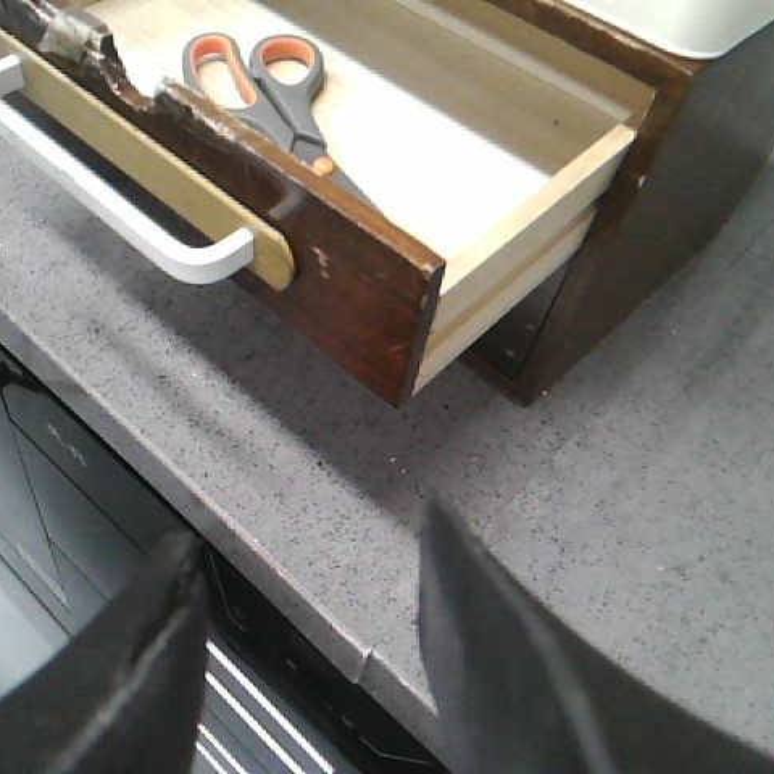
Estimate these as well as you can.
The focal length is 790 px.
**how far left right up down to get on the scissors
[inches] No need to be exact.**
1 inch left and 2 inches up.

